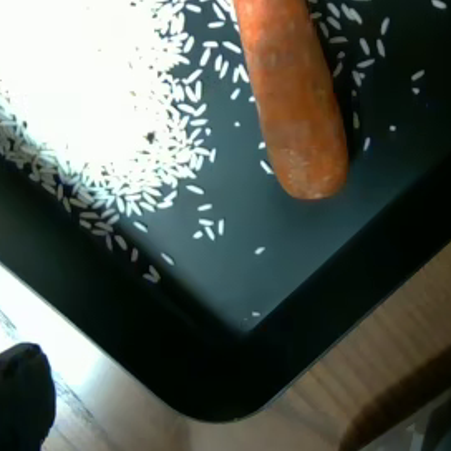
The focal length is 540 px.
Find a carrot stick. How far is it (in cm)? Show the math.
Pixel: (299, 111)
Edge pixels: (242, 45), (313, 27)
Apparent span = √((313 - 242)² + (45 - 27)²) = 73 px
Physical span ≈ 2.5 cm
Distance from the camera = focal length × physical span / apparent span = 540 × 2.5 / 73 = 18.5 cm
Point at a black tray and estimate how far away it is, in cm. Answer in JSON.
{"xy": [214, 363], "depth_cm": 21.7}
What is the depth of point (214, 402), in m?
0.192
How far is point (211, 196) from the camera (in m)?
0.209
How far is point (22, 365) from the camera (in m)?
0.089
